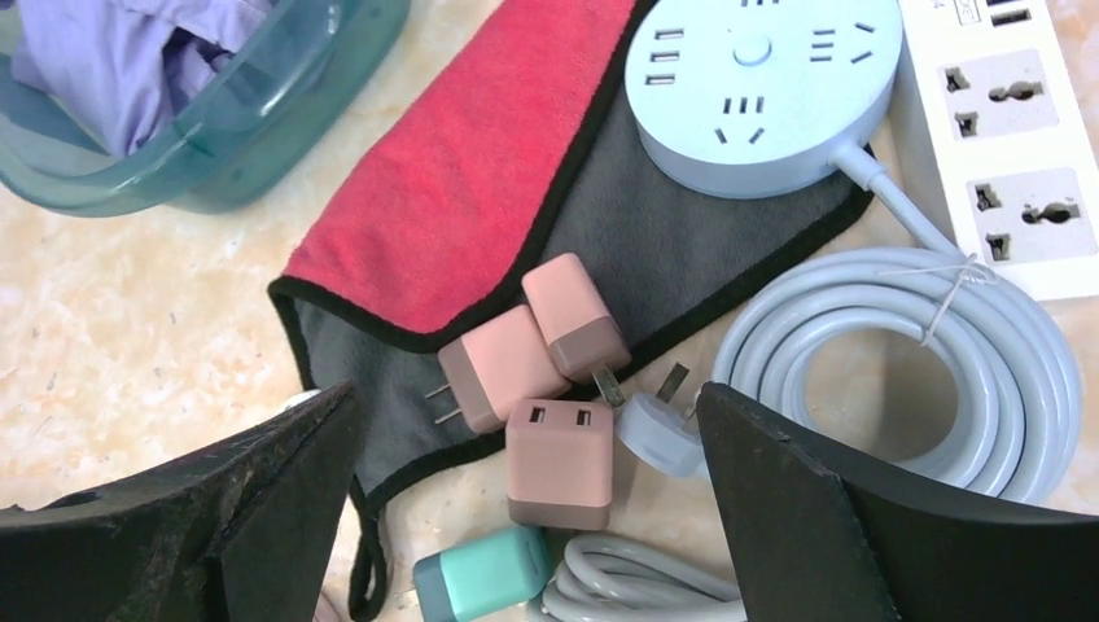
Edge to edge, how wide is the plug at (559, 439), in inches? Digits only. 1.6
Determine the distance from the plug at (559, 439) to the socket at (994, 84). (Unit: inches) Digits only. 8.5
